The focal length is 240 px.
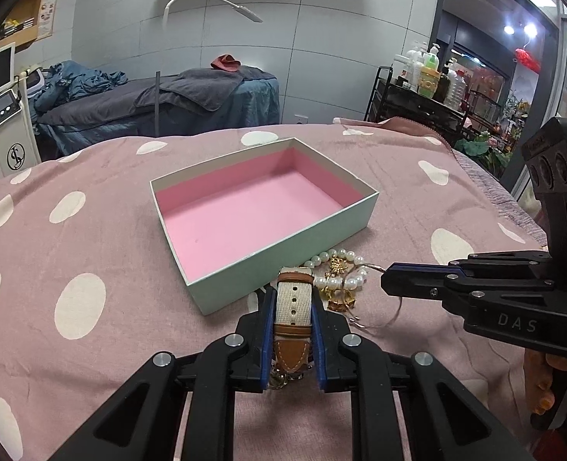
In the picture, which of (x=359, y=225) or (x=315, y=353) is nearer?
(x=315, y=353)

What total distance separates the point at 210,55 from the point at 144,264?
5.013 ft

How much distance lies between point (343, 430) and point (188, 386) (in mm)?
116

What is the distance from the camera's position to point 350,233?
24.5 cm

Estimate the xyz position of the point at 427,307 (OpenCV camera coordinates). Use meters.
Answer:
(0.133, 0.071, 0.182)

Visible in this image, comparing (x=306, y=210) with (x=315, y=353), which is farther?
(x=306, y=210)

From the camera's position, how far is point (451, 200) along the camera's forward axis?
30.2 centimetres

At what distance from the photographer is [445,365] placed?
0.448 ft

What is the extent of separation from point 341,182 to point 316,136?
20.0 cm

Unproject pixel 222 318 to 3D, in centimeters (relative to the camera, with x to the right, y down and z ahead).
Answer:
(-5.0, 7.0, 17.8)

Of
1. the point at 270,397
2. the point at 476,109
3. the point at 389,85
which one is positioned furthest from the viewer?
the point at 476,109

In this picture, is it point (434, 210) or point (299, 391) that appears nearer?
point (299, 391)

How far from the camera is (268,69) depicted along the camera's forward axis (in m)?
1.168

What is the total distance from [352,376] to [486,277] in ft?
0.401

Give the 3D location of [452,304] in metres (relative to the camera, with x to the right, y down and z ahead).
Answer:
(0.090, 0.040, 0.099)

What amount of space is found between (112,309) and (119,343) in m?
0.034

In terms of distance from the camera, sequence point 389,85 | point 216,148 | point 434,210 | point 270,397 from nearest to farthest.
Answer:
point 270,397, point 434,210, point 216,148, point 389,85

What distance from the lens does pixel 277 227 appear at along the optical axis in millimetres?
257

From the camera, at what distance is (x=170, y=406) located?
0.051 m

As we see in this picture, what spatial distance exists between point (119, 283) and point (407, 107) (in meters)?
0.960

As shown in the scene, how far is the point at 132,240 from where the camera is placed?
0.717ft

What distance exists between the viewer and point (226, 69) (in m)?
0.743

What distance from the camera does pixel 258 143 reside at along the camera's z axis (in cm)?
39.8
